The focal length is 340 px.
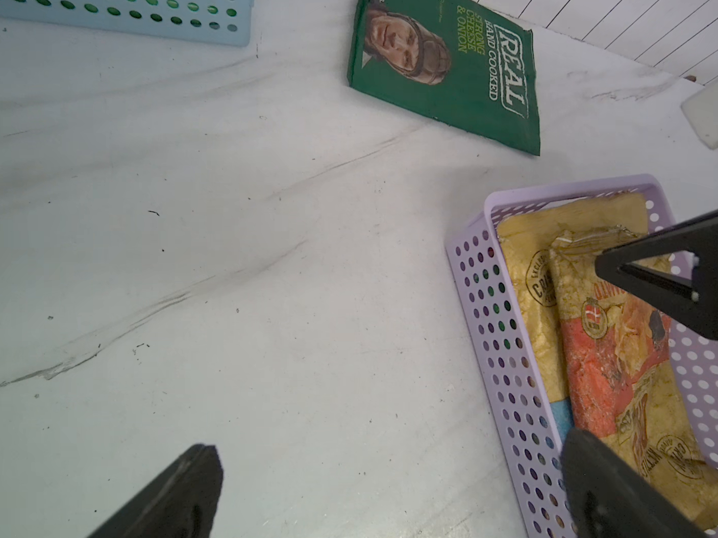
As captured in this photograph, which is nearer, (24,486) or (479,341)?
(24,486)

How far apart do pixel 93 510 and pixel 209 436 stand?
0.073m

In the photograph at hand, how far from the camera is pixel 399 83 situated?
1.229ft

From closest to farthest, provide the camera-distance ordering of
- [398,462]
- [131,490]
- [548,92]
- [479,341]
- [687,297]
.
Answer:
[687,297]
[131,490]
[398,462]
[479,341]
[548,92]

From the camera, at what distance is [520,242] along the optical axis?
0.933 ft

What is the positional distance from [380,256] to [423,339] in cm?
8.4

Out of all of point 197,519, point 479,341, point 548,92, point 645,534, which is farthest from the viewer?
point 548,92

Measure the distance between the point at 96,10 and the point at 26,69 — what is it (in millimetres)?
67

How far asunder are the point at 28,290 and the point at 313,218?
20.7 cm

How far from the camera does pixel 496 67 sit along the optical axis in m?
0.434

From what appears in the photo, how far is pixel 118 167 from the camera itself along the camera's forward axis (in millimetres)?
271

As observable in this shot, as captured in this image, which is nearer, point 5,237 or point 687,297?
point 687,297

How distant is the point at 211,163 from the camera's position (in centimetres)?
29.6

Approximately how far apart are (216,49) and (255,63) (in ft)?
0.118

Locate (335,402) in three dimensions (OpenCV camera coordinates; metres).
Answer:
(-0.019, 0.103, 0.286)

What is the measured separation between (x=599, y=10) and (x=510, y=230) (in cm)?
47.4

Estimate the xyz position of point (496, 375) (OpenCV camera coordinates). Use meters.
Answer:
(0.126, 0.091, 0.312)

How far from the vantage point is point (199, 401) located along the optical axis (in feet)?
0.838

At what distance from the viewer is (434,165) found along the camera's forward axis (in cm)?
37.9

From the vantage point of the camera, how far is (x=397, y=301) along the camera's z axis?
0.326 metres

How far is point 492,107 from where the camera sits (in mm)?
420

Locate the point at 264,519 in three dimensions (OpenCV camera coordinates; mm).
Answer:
(-68, 169, 252)

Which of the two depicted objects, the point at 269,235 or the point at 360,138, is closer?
the point at 269,235
